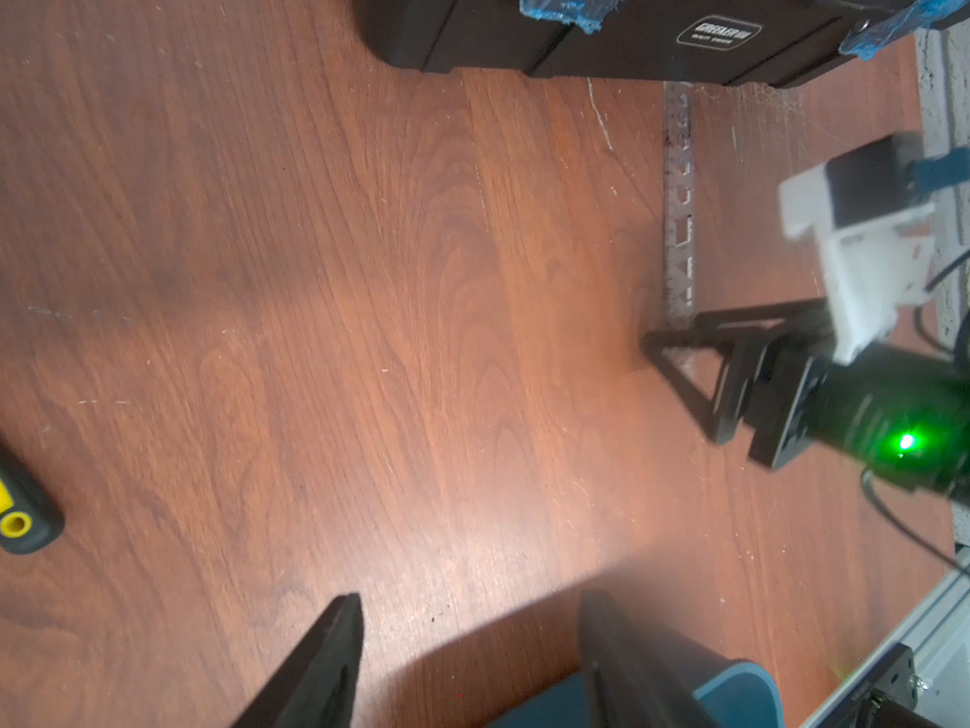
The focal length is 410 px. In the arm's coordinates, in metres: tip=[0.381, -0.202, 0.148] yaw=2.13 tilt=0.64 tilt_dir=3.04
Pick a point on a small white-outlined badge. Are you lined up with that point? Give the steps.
Small white-outlined badge: pixel (718, 33)
Going straight down, the gripper lands at: (372, 477)
Error right in the picture ≈ 0.190 m
Error up in the picture ≈ 0.240 m
Picture right, in the arm's axes = (cos(yaw), sin(yaw)) = (cos(2.13), sin(2.13)) = (-0.531, 0.848)
Picture up, in the arm's axes = (-sin(yaw), cos(yaw)) = (-0.848, -0.531)
Move = error right × picture right + error up × picture up = 0.190 × (-0.531, 0.848) + 0.240 × (-0.848, -0.531) = (-0.304, 0.034) m
Target = tip + move = (0.381, -0.202) + (-0.304, 0.034) = (0.077, -0.168) m
Length of the move = √((-0.304)² + 0.034²) = 0.306 m
Lined up (within 0.02 m)? 0.306 ≥ 0.02, so no
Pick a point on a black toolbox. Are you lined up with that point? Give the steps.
Black toolbox: pixel (626, 43)
Going straight down, the gripper lands at: (372, 477)
Error right in the picture ≈ 0.136 m
Error up in the picture ≈ 0.229 m
Picture right, in the arm's axes = (cos(yaw), sin(yaw)) = (cos(2.13), sin(2.13)) = (-0.531, 0.848)
Picture up, in the arm's axes = (-sin(yaw), cos(yaw)) = (-0.848, -0.531)
Move = error right × picture right + error up × picture up = 0.136 × (-0.531, 0.848) + 0.229 × (-0.848, -0.531) = (-0.266, -0.006) m
Target = tip + move = (0.381, -0.202) + (-0.266, -0.006) = (0.115, -0.208) m
Length of the move = √((-0.266)² + (-0.006)²) = 0.266 m
Lined up (within 0.02 m)? 0.266 ≥ 0.02, so no
